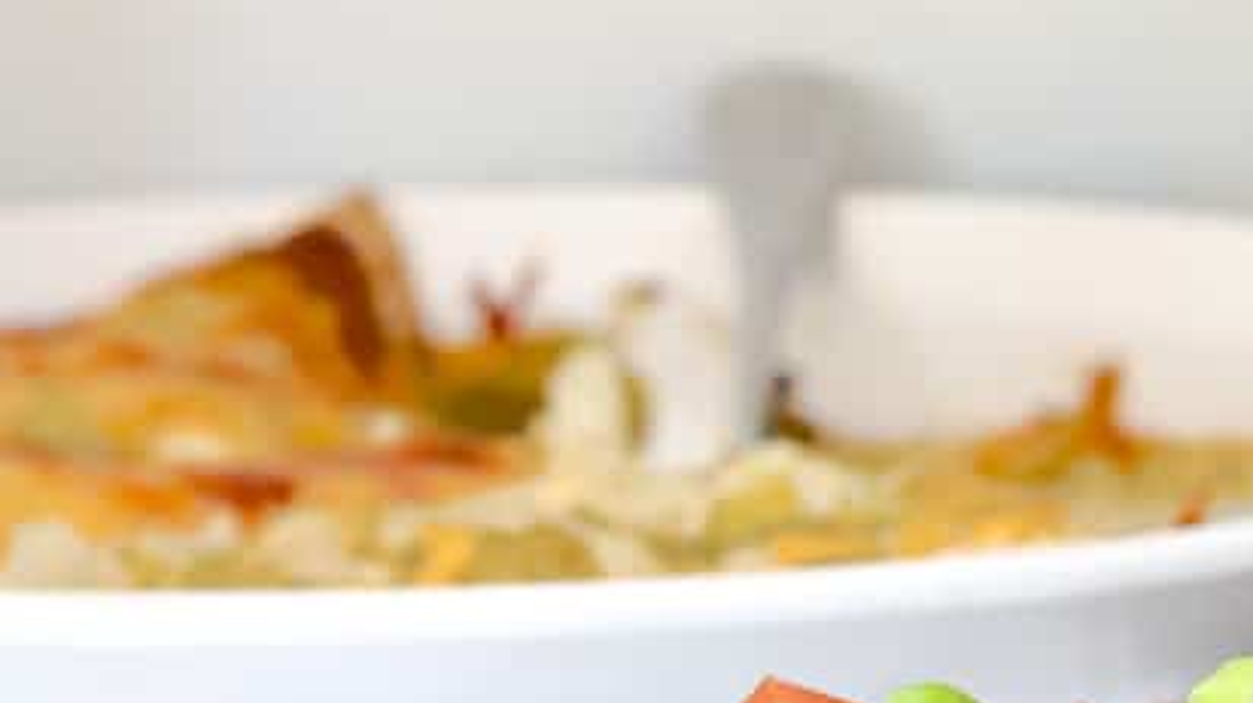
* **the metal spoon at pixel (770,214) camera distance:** 102.8 centimeters
